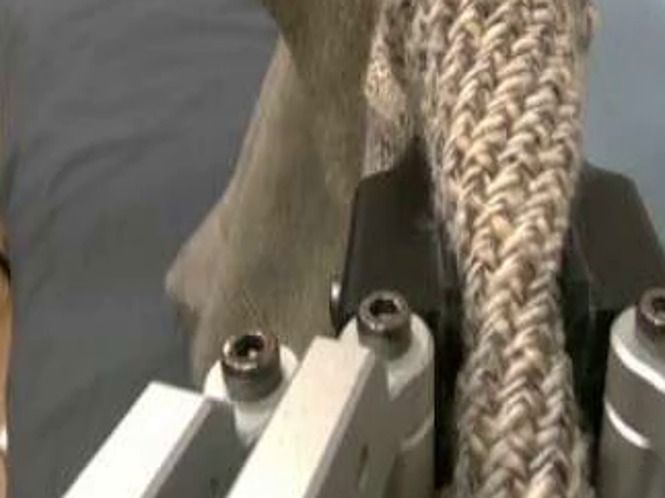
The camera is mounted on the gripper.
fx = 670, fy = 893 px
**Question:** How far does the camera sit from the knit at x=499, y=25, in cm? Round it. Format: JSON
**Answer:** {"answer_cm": 11}

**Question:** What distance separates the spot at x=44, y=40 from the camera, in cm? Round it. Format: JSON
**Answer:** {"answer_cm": 101}

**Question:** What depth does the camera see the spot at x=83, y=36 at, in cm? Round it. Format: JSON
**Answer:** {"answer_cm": 102}

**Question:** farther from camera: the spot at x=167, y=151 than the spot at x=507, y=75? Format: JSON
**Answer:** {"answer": true}

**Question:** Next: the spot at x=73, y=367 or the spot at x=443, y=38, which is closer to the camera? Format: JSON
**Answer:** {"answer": "spot at x=443, y=38"}

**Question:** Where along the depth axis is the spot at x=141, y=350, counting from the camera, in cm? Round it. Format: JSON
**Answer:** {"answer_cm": 68}

